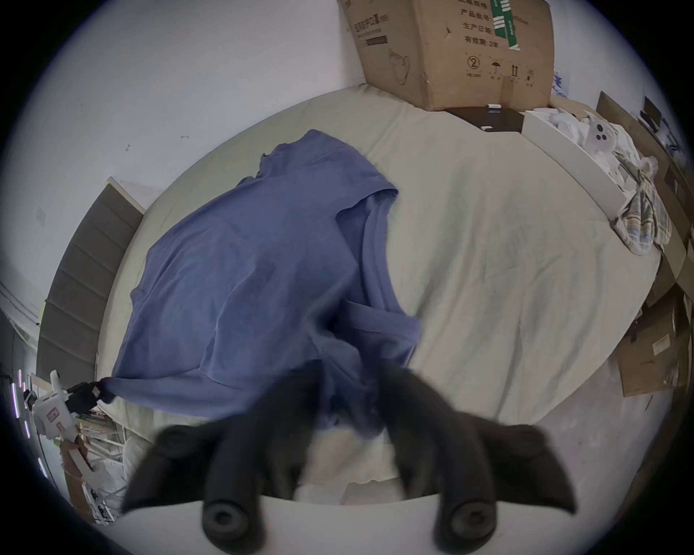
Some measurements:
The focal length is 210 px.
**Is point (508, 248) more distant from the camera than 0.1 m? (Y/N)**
Y.

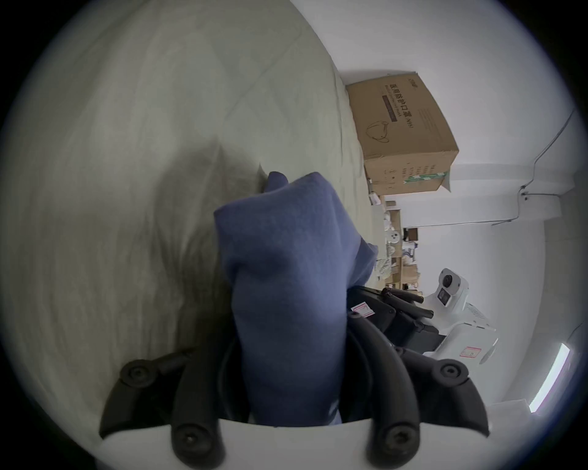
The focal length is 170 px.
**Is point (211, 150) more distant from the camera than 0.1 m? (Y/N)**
N.

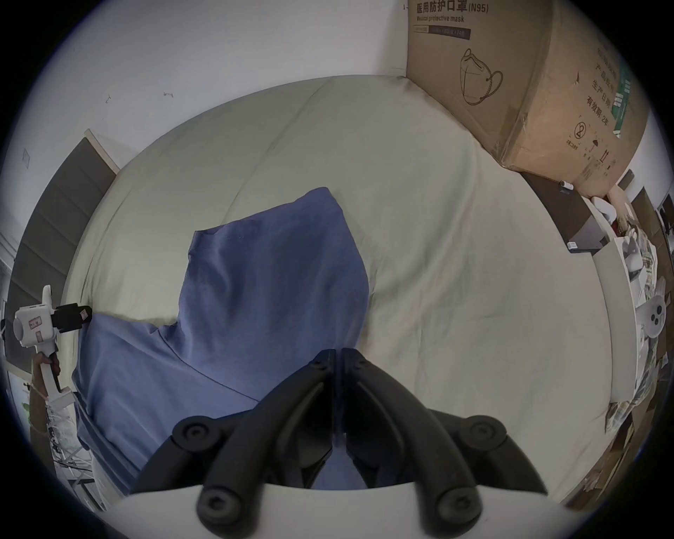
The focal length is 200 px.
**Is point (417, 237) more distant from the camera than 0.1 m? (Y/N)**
Y.

